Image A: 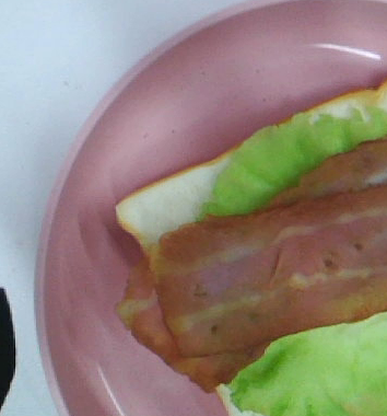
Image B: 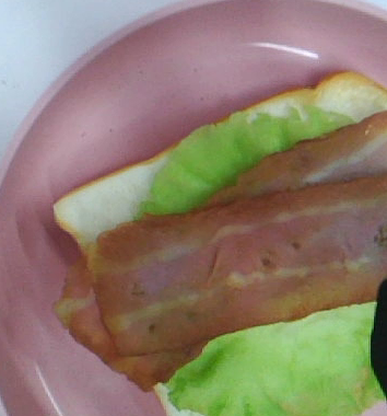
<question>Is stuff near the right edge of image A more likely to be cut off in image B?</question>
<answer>no</answer>
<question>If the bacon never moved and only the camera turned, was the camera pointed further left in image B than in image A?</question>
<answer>no</answer>
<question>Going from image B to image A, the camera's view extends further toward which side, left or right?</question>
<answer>left</answer>
